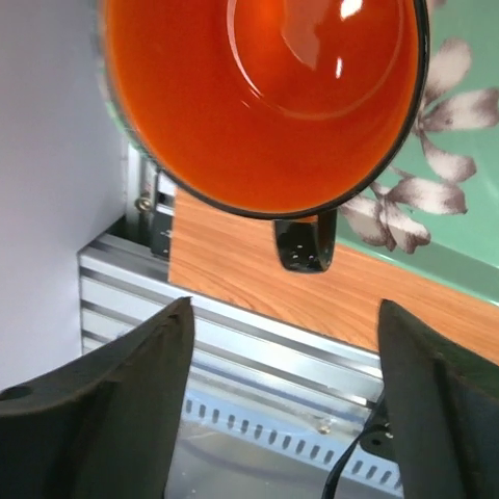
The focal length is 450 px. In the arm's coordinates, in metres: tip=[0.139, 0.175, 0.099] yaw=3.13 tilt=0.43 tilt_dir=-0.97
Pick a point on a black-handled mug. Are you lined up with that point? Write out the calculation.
Black-handled mug: at (262, 94)
Going straight down, the gripper lands at: (296, 280)
Gap right in the image ≈ -0.025 m
Gap up in the image ≈ 0.056 m
Image right, in the arm's axes = (cos(yaw), sin(yaw)) = (cos(3.13), sin(3.13)) = (-1.000, 0.012)
Image up, in the arm's axes = (-sin(yaw), cos(yaw)) = (-0.012, -1.000)
Move = gap right × image right + gap up × image up = -0.025 × (-1.000, 0.012) + 0.056 × (-0.012, -1.000) = (0.024, -0.056) m
Target = tip + move = (0.139, 0.175) + (0.024, -0.056) = (0.163, 0.119) m
Length of the move = √(0.024² + (-0.056)²) = 0.061 m
Lined up (within 0.02 m)? 0.061 ≥ 0.02, so no
